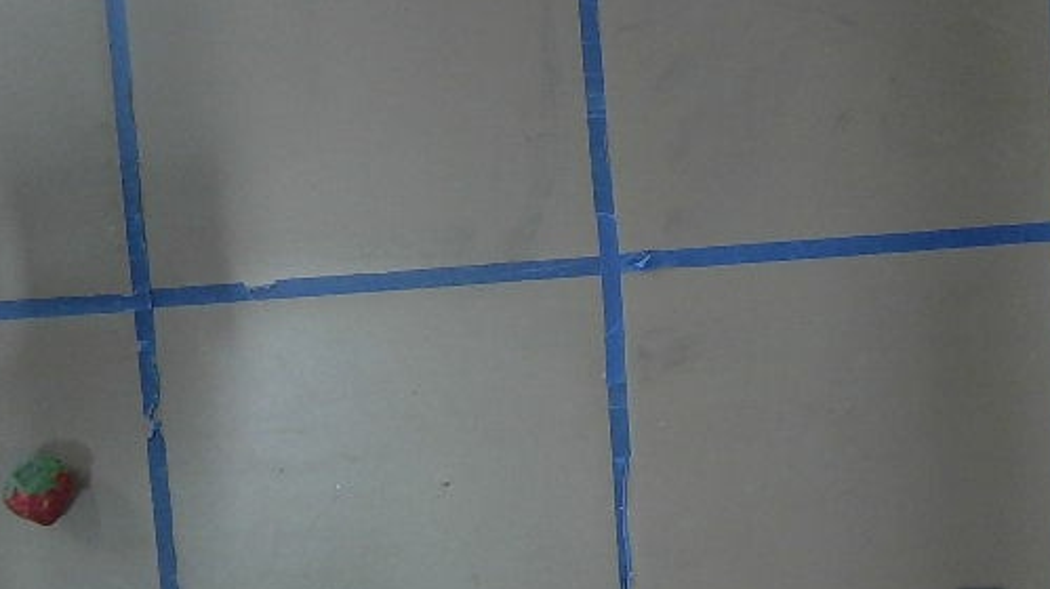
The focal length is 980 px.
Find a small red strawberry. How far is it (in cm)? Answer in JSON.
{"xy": [41, 489], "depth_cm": 49.6}
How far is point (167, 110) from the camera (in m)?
0.50
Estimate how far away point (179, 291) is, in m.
0.51
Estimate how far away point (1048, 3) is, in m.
0.49
